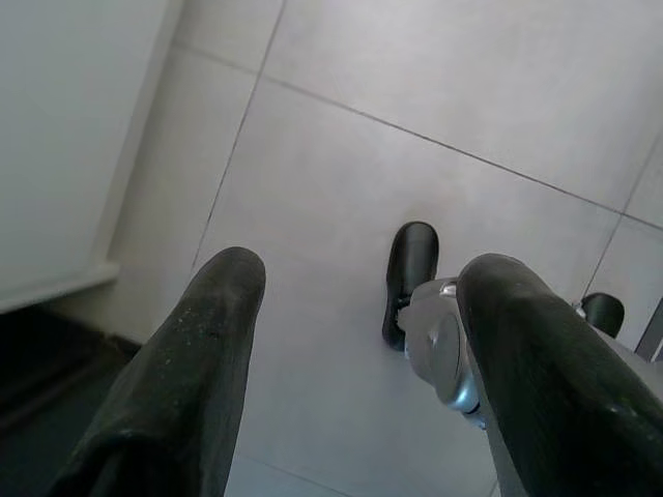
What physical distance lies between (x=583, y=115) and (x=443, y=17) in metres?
0.247

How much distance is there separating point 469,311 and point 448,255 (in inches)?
21.93

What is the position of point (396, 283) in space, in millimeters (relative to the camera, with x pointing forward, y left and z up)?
(619, -89, -52)

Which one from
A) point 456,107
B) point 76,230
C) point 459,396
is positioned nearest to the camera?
point 459,396

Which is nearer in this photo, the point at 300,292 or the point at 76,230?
the point at 76,230

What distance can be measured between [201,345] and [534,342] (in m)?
0.053

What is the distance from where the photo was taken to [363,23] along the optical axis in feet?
1.997

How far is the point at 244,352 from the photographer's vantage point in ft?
0.277

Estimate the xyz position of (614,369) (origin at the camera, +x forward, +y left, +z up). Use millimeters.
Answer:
(60, -40, -17)

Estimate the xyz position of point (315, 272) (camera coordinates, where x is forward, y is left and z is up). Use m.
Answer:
(0.653, 0.030, -0.039)

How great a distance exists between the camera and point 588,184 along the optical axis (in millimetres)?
617

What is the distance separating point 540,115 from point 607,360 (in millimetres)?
640

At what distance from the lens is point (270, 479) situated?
27.45 inches

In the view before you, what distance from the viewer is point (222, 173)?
2.130ft

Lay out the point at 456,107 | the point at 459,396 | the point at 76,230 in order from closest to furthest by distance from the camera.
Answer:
the point at 459,396 → the point at 76,230 → the point at 456,107

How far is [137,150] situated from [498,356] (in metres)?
0.645

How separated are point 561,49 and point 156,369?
71.0 centimetres

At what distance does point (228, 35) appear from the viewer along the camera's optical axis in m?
0.624

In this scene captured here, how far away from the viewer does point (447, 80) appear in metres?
0.610

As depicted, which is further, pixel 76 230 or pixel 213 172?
pixel 213 172

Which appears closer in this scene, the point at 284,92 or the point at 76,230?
the point at 76,230

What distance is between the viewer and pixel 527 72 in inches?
23.79

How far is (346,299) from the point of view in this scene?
65.4cm
